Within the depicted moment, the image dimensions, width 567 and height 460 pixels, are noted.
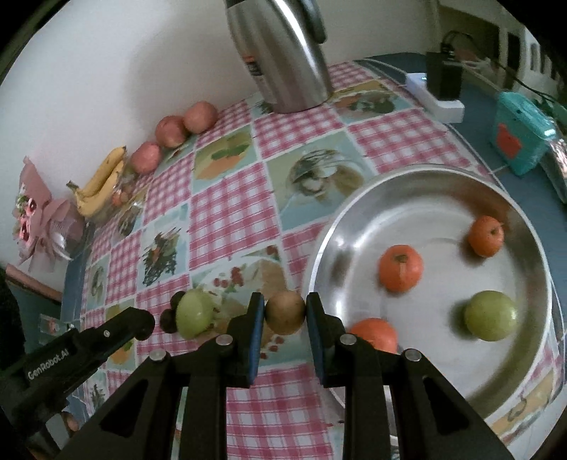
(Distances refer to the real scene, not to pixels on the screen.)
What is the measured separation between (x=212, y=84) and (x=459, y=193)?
0.48m

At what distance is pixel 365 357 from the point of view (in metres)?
0.07

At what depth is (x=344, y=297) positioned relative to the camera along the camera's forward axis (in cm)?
17.1

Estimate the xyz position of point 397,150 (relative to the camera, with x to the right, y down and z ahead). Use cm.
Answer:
(13.4, -10.9, 21.2)

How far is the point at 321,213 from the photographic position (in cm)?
21.5

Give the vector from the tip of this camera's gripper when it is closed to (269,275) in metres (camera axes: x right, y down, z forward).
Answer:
(-0.013, -0.006, 0.079)

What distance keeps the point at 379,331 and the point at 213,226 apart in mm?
217

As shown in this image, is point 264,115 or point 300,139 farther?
point 264,115

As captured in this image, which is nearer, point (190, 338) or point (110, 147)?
point (190, 338)

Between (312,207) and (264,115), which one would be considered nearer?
(312,207)

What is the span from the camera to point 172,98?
0.35m

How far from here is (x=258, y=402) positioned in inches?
6.24

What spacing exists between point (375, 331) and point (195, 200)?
284mm

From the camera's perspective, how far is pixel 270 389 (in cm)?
16.1

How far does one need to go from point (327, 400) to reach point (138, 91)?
60.2 centimetres

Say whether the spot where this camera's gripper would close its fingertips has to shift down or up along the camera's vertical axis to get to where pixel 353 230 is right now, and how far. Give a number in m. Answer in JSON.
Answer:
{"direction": "up", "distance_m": 0.047}

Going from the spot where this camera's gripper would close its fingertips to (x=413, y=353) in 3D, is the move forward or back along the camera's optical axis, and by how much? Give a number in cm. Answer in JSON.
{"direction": "back", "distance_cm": 6.4}

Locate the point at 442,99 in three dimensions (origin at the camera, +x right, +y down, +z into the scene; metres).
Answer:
(0.214, -0.193, 0.182)

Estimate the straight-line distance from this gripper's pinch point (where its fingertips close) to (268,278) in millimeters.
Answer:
80

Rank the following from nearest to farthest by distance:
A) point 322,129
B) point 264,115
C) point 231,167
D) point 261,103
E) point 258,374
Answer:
point 258,374 → point 322,129 → point 231,167 → point 264,115 → point 261,103

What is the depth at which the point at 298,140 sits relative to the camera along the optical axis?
27.2cm

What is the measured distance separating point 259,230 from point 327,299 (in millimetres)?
108

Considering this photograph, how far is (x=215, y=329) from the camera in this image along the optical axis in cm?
20.4

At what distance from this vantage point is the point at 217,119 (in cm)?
39.1

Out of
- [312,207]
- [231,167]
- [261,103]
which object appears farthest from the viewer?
[261,103]

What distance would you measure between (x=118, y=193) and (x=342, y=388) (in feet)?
1.77

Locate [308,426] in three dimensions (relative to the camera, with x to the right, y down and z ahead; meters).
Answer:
(0.022, 0.155, 0.134)
